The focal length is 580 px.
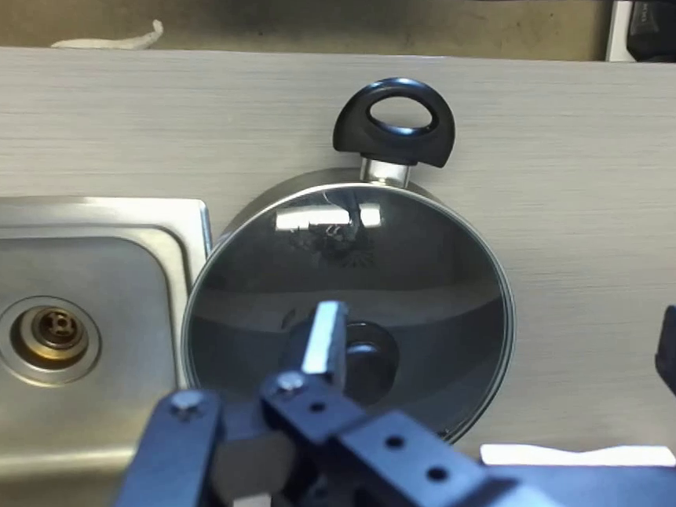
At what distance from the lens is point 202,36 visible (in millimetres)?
1188

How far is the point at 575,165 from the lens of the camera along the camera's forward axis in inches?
20.72

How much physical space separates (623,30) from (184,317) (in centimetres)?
108.7

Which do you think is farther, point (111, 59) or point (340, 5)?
point (340, 5)

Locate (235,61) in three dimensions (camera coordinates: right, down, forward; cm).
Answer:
(-8.2, -15.7, 48.3)

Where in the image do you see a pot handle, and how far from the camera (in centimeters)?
(358, 136), 39.5 centimeters

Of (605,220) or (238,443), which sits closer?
(238,443)

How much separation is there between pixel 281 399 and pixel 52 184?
0.46 metres

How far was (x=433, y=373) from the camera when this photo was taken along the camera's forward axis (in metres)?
0.46

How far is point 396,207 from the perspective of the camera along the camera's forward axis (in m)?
0.41

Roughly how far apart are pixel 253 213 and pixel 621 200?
35.9 centimetres

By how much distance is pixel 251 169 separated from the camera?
1.686 ft

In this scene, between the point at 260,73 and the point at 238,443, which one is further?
the point at 260,73

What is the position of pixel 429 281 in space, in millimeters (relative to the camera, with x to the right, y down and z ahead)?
(71, 21, 436)

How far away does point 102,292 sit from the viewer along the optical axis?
72.6 centimetres

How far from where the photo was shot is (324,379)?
4.85 inches

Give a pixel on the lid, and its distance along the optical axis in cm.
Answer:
(360,281), 44.1 cm

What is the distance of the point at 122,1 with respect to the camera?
3.818 feet

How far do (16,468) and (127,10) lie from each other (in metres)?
0.84
